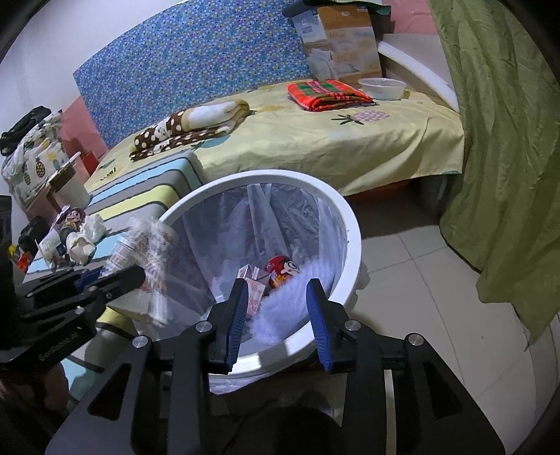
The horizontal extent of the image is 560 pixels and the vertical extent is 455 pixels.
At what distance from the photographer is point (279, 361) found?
11.4cm

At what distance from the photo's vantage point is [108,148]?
1261 mm

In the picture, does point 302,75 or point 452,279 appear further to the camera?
point 302,75

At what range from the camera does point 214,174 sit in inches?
21.49

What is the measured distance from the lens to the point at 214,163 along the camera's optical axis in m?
0.536

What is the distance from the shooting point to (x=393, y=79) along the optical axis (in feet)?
2.368

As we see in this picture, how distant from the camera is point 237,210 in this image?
11.81 inches

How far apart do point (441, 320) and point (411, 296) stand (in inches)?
5.58

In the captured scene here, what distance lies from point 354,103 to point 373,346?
80.6 centimetres

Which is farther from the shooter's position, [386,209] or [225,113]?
[386,209]

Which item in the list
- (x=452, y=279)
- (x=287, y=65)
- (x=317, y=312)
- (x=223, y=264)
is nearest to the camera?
(x=317, y=312)

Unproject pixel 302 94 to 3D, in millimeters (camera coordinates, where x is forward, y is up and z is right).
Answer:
(717, 541, 112)

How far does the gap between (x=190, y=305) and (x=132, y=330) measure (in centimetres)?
9.4

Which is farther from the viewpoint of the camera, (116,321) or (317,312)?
(116,321)

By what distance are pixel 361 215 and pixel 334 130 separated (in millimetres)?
456

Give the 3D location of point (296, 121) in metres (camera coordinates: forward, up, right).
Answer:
(0.602, 0.342, 0.070)

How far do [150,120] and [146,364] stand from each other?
1.665m

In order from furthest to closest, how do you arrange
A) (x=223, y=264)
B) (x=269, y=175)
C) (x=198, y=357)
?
(x=223, y=264) → (x=269, y=175) → (x=198, y=357)

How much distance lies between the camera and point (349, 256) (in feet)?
0.509

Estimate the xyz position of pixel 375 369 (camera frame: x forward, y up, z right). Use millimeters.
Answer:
(52, -43, 32)

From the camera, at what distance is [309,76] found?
1.149 metres

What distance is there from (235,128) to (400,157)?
0.544 metres

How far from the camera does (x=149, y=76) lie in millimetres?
981
